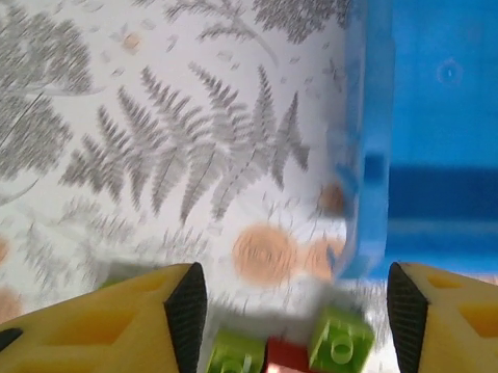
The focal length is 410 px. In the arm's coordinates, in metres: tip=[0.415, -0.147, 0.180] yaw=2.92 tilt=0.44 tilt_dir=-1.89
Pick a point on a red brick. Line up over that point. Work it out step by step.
Red brick: pixel (290, 362)
Spot straight below the gripper: (283, 183)
Offset right in the image ≈ 0.001 m
Offset up in the image ≈ -0.105 m
Image right, in the arm's axes = (cos(yaw), sin(yaw)) = (cos(2.92), sin(2.92)) = (-0.976, 0.220)
Image up, in the arm's axes = (-sin(yaw), cos(yaw)) = (-0.220, -0.976)
Move = offset right × image right + offset up × image up = 0.001 × (-0.976, 0.220) + (-0.105) × (-0.220, -0.976) = (0.022, 0.103) m
New position = tip + move = (0.415, -0.147) + (0.022, 0.103) = (0.437, -0.044) m
Distance to move = √(0.022² + 0.103²) = 0.105 m
Lined up to begin with (within 0.02 m)? 0.105 ≥ 0.02, so no
